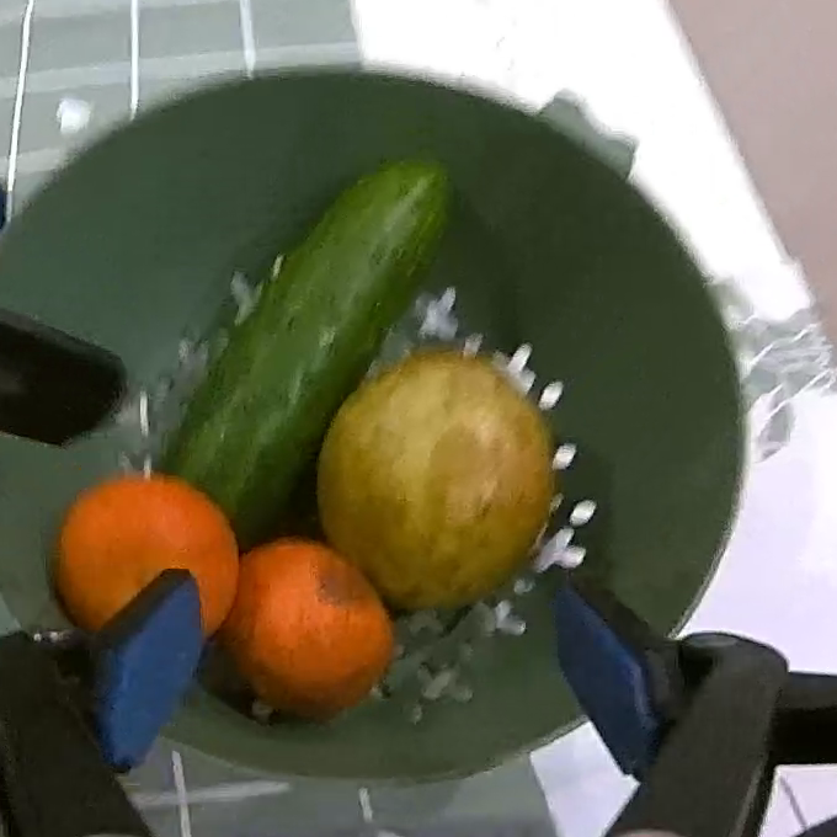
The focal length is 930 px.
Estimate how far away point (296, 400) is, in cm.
24.1
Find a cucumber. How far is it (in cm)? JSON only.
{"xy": [262, 408], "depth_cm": 23.9}
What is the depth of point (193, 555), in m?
0.201
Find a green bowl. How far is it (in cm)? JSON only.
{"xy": [126, 252], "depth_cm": 25.8}
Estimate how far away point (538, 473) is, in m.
0.226
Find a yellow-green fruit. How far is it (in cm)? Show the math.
Position in the image: (433, 475)
Edge pixels: (355, 393), (520, 565)
Size in the image = √((520 − 355)² + (565 − 393)²) = 238 px
Real size ≈ 6.0 cm
Distance = focal length × real size ÷ size in the image = 930 × 6.0 ÷ 238 = 23.4 cm
